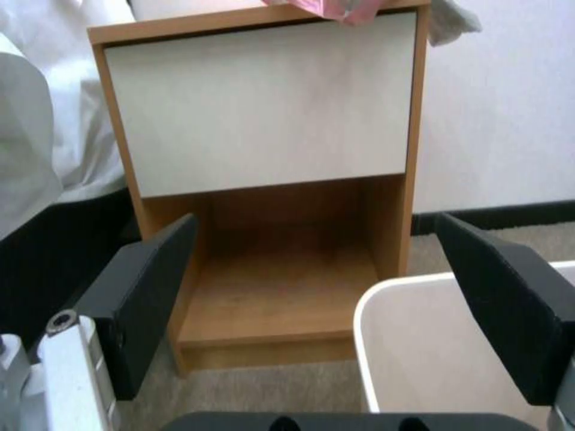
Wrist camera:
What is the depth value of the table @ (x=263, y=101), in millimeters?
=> 355 millimetres
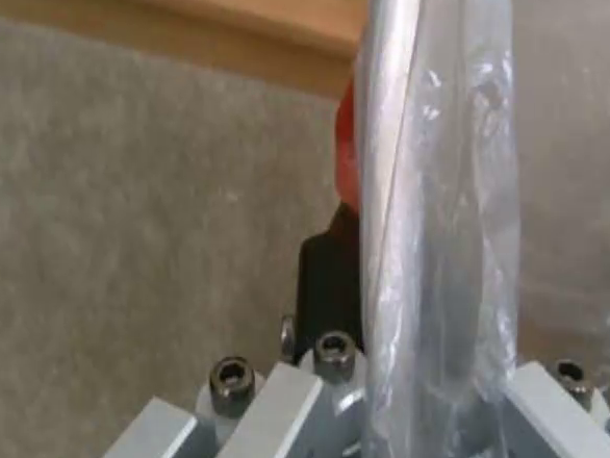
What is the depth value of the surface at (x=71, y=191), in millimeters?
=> 373 millimetres
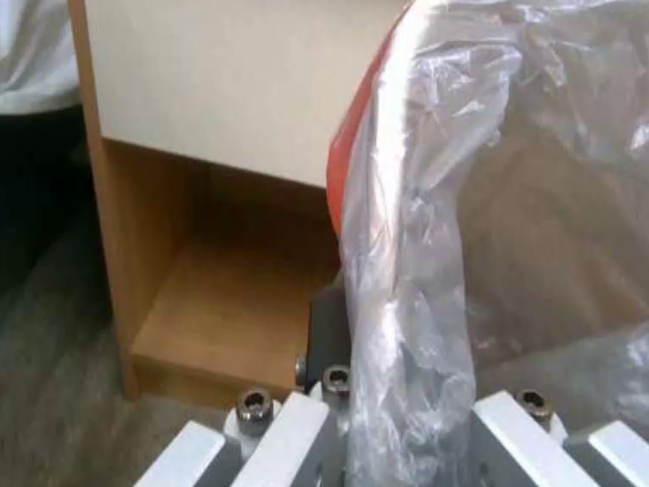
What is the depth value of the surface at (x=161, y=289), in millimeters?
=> 555 millimetres
